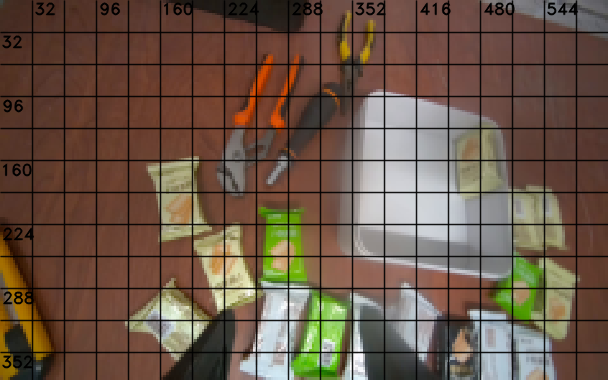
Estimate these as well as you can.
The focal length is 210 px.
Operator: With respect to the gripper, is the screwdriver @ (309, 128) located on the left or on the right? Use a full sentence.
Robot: In this image, the screwdriver @ (309, 128) sits on the gripper's right.
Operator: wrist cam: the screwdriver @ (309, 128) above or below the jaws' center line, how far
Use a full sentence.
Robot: To line the gripper up with the screwdriver @ (309, 128) in its own frame, it must move 37 millimeters up.
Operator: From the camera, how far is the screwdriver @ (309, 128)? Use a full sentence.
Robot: Looking through the camera, the screwdriver @ (309, 128) is about 263 millimeters away.
